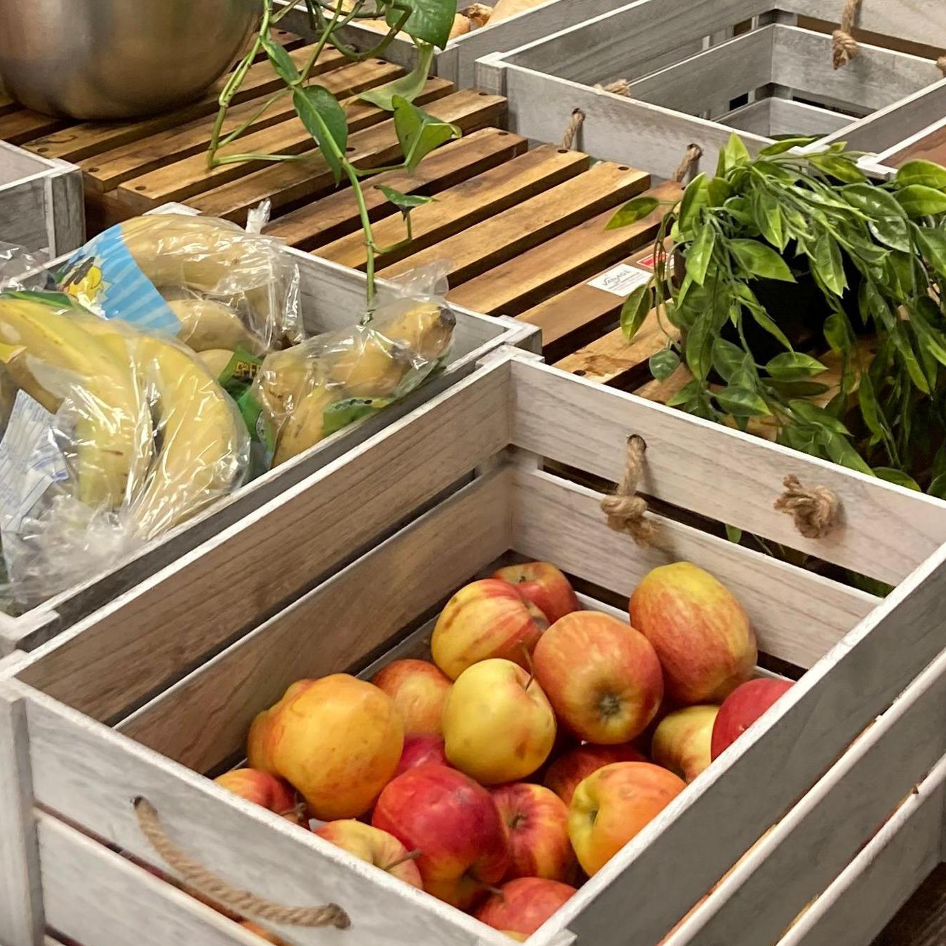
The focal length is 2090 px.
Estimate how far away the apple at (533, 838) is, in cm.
106.3
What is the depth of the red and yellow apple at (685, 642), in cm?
115.8
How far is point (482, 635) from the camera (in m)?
1.169
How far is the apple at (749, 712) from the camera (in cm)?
107.7
